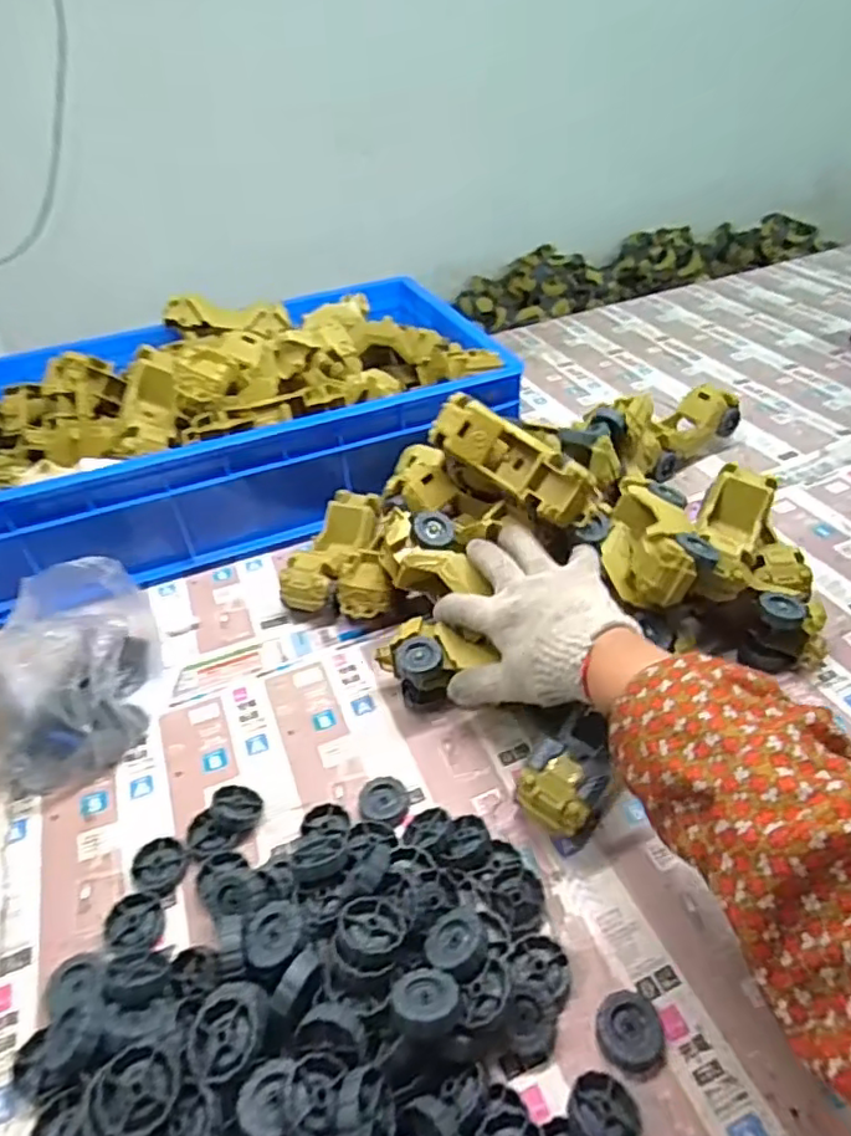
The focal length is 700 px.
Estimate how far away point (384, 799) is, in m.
0.531
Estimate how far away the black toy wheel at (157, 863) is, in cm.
50.7
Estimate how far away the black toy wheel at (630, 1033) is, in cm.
40.9
